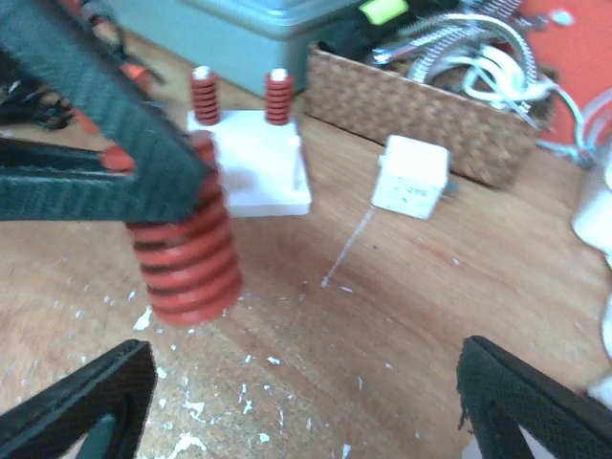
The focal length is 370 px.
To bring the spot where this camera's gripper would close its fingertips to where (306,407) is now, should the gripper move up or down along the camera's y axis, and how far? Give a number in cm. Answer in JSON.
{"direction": "down", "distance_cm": 8.6}

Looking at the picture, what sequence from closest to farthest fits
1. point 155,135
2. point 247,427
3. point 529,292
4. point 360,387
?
point 155,135 → point 247,427 → point 360,387 → point 529,292

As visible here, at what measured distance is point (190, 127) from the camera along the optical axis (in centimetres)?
40.9

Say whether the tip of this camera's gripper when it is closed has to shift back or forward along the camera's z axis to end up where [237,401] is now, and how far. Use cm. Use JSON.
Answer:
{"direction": "forward", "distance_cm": 14.7}

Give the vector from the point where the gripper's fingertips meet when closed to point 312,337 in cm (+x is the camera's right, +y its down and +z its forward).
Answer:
(0.6, 4.9, 18.2)

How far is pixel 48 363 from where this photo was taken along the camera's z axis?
0.245m

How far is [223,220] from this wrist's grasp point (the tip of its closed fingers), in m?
0.042

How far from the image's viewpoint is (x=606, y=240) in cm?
35.6

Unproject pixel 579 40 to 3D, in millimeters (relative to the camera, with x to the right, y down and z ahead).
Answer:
(328, -221, 435)

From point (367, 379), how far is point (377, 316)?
2.01 inches

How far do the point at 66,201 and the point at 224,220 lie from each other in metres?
0.037

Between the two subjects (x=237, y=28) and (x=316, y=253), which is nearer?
(x=316, y=253)

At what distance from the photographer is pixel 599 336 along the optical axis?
0.303 m

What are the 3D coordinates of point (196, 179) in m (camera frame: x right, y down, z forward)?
(-0.024, -0.011, 0.085)

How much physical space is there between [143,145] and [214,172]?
19 millimetres

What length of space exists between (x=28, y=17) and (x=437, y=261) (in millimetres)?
331

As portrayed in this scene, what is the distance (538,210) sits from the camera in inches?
15.78

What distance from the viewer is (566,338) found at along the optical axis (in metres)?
0.299

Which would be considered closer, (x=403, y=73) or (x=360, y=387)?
(x=360, y=387)

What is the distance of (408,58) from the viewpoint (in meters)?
0.405

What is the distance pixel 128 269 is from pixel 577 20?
1.804 ft

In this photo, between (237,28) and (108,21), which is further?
(108,21)

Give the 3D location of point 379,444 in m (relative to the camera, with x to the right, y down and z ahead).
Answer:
(0.048, 0.137, 0.234)

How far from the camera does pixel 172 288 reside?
0.327 feet

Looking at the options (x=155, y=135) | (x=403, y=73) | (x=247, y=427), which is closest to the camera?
(x=155, y=135)

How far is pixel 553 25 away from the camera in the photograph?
443 millimetres

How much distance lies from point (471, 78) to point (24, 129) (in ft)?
1.625
